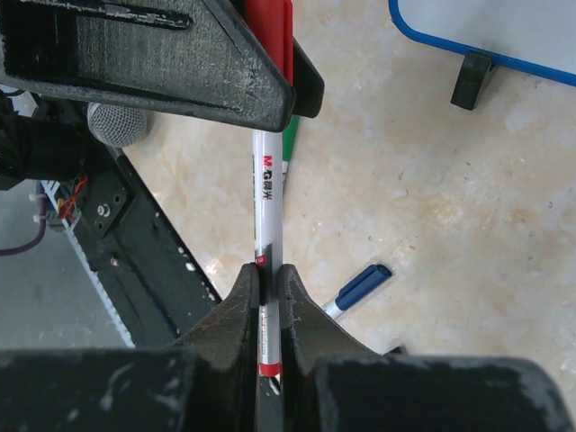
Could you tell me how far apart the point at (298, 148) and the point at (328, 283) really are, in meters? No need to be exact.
0.10 m
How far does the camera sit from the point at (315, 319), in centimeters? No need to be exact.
9 cm
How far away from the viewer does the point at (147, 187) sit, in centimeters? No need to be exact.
39 cm
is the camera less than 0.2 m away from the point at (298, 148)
No
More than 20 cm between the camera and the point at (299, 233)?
Yes
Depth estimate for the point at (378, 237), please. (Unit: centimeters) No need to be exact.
26 cm
